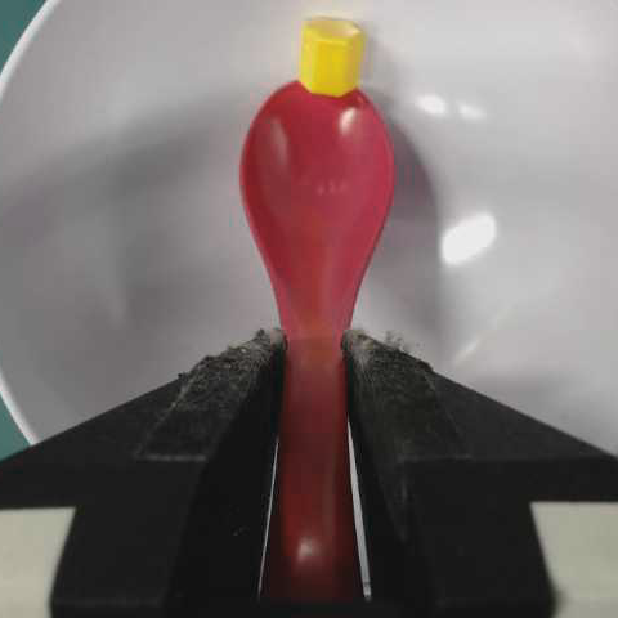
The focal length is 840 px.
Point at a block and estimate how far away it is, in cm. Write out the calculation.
Pixel: (330, 54)
Edge pixels: (300, 53), (362, 61)
Size in pixels = sqrt((362 - 300)^2 + (61 - 53)^2) = 63 px
Physical size ≈ 1.4 cm
Distance = focal length * physical size / size in pixels = 840 * 1.4 / 63 = 18.7 cm
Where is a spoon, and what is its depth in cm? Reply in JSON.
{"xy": [317, 193], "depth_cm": 18.3}
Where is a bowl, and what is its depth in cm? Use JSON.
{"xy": [115, 193], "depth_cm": 20.4}
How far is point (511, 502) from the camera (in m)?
0.081
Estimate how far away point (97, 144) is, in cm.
19.7
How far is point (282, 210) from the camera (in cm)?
18.2
